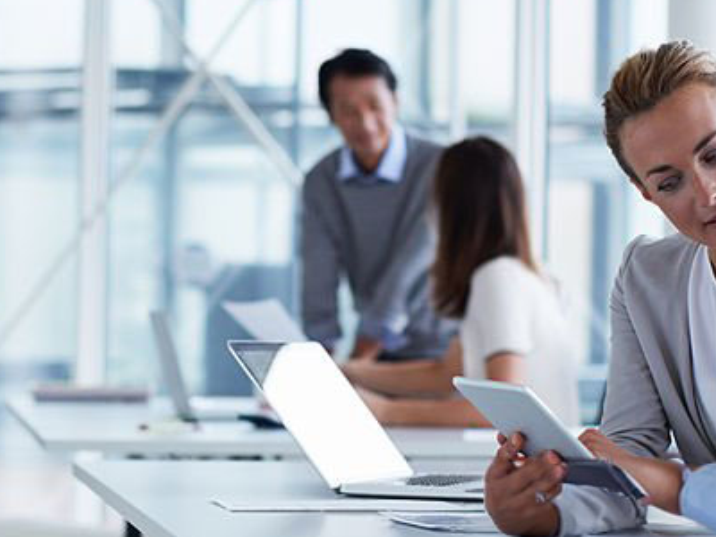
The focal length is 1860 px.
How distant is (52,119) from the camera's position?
7945 mm

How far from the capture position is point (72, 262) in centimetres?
780

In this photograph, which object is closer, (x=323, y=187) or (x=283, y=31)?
(x=323, y=187)

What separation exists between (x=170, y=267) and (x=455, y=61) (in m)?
1.59

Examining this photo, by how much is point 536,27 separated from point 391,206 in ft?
5.69

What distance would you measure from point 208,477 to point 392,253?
88.3 inches

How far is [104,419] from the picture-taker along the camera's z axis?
14.0ft

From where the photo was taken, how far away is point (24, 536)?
7.54m

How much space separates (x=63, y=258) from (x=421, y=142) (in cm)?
320

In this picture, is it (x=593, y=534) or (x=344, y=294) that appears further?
(x=344, y=294)

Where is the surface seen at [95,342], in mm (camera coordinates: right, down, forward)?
(-1095, 310, 7714)

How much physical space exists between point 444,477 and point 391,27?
442 cm

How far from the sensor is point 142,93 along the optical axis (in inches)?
301

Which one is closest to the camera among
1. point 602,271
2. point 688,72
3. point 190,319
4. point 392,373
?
point 688,72

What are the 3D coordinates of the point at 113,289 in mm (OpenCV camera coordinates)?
(-1014, 85, 7677)

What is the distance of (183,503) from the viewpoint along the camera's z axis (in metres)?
2.22

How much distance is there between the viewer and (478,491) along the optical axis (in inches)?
95.3

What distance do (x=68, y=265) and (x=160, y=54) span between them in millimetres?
985

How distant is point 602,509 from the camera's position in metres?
2.03

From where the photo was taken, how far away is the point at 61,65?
26.0 feet

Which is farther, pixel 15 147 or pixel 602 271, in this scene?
pixel 15 147

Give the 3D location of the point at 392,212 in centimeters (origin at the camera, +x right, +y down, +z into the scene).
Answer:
(9, -15, 485)

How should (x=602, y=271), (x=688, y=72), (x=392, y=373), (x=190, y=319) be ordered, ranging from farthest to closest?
1. (x=190, y=319)
2. (x=602, y=271)
3. (x=392, y=373)
4. (x=688, y=72)
